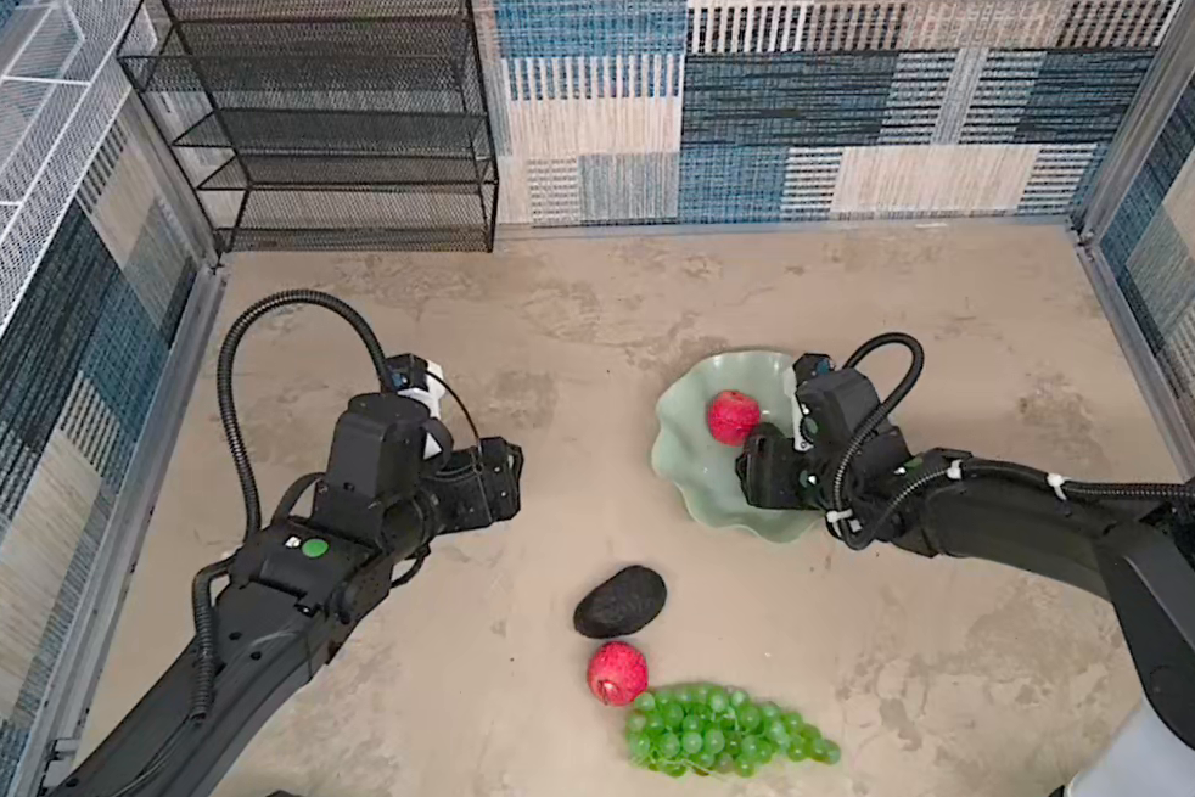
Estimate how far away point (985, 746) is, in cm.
82.8
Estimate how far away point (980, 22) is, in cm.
105.3
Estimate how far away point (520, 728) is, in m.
0.832
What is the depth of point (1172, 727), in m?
0.506
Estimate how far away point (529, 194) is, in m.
1.220
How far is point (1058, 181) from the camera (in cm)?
123.3
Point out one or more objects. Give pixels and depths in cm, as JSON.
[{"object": "green grape bunch", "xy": [675, 729], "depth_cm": 80.2}, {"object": "black wire shelf rack", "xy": [302, 114], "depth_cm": 112.2}]
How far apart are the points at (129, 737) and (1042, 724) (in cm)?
74.9
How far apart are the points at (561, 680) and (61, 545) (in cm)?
52.9
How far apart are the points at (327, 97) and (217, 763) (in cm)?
81.3
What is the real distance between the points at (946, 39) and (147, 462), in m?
1.048
